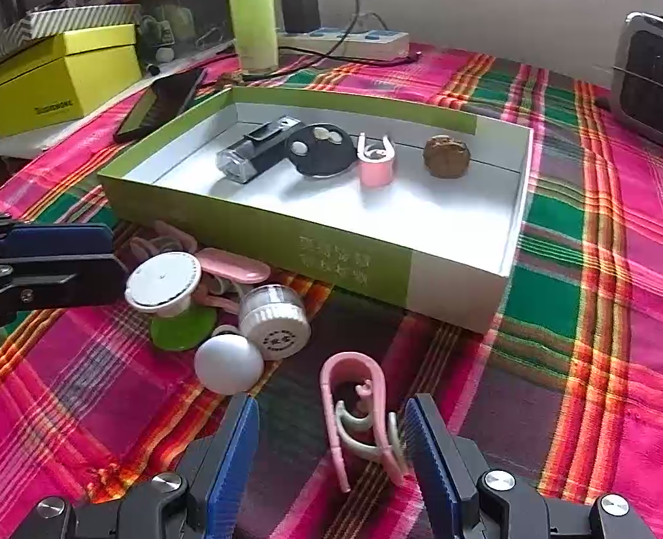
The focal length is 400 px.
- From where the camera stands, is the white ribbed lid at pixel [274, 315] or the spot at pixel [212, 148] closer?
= white ribbed lid at pixel [274, 315]
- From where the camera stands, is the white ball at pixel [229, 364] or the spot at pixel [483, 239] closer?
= white ball at pixel [229, 364]
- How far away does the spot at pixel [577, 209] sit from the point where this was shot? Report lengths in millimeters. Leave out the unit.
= 222
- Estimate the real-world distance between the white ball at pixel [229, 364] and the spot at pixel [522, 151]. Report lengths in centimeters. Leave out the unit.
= 22
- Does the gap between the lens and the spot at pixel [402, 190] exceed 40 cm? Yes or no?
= no
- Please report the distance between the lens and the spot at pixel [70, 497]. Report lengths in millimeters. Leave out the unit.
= 118
